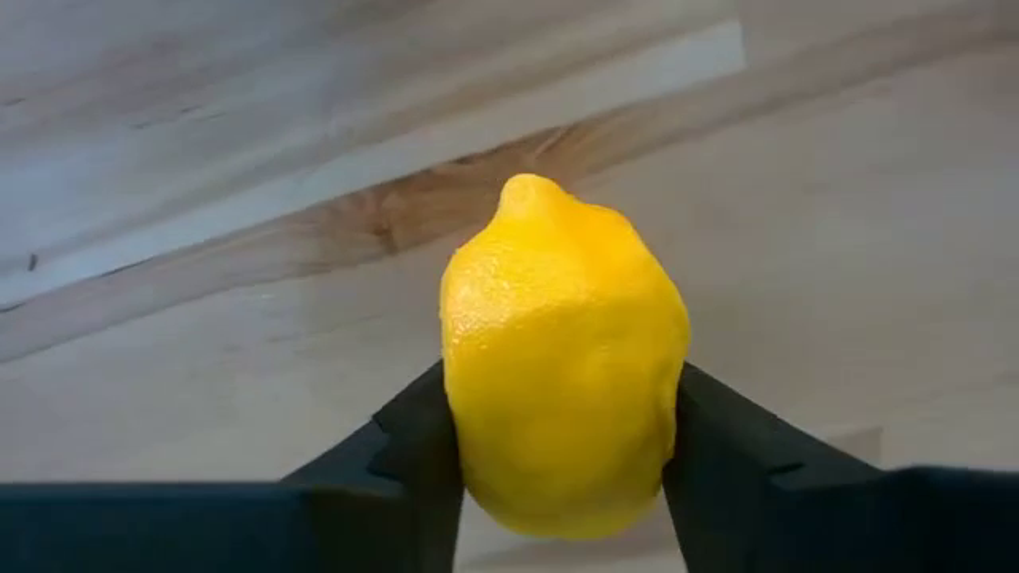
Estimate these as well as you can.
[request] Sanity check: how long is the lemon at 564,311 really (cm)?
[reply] Around 6.0 cm.
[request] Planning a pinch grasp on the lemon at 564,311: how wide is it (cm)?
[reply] Around 4.0 cm.
